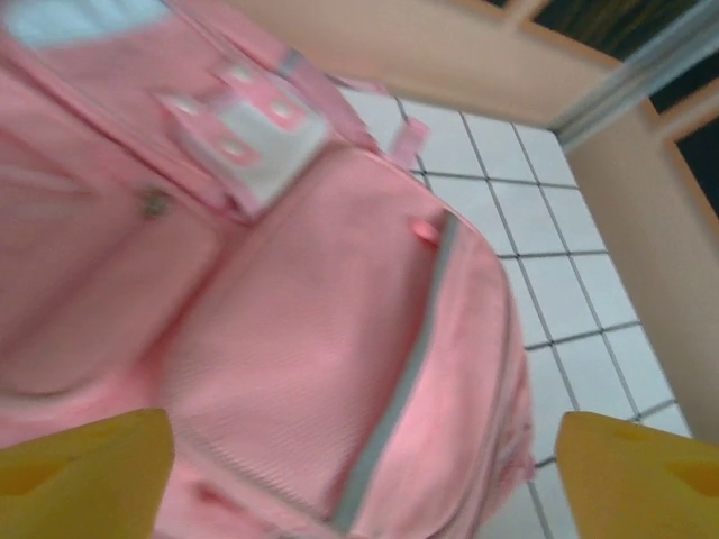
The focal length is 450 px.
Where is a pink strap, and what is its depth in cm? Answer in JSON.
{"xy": [408, 143], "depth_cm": 47.4}
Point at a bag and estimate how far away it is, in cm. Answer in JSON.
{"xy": [220, 261], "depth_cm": 20.7}
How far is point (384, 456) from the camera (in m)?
0.19
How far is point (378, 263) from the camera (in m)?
0.25
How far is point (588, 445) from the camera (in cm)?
8.4
